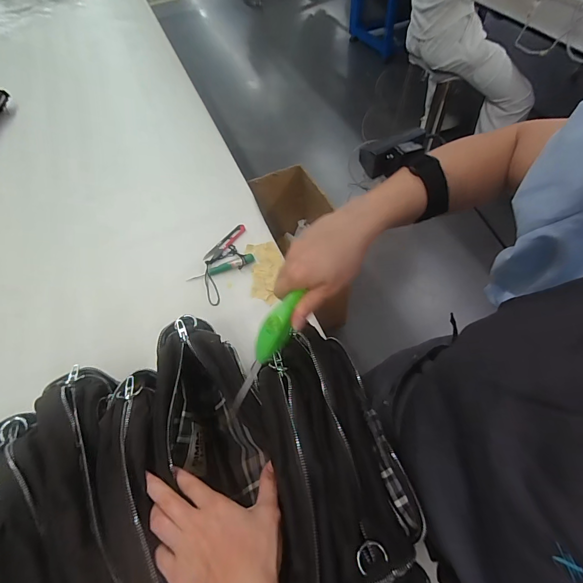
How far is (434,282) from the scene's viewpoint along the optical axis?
5.271 ft

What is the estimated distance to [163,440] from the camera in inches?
14.06

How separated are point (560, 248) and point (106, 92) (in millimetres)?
1334

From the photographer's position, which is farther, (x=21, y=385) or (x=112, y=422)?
(x=21, y=385)

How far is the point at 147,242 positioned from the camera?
2.528 ft

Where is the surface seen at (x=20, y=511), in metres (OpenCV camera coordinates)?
(-0.264, 0.214, 0.328)

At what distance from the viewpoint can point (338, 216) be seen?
34.0 cm

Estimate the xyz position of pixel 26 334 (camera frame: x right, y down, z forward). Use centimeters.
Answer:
(-56.9, 9.3, 72.6)

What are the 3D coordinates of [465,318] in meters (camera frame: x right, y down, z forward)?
(0.819, 0.128, 1.588)

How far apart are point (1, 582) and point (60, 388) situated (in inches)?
6.87

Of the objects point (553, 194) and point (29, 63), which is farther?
point (29, 63)

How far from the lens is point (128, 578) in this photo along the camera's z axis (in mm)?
298

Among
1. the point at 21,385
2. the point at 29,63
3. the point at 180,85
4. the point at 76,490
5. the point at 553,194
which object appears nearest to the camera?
the point at 553,194

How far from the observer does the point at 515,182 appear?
13.63 inches

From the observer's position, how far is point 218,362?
40.2 cm

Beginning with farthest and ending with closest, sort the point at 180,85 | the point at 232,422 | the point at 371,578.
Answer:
1. the point at 180,85
2. the point at 232,422
3. the point at 371,578

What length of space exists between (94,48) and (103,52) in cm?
10.1

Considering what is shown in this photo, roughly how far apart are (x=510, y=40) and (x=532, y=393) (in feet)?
6.178

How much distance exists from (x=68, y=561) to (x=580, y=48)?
6.503ft

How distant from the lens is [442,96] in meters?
1.691

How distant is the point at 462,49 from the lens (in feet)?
4.722

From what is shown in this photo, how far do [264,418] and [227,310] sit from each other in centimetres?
28.0

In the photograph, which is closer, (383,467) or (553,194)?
(553,194)
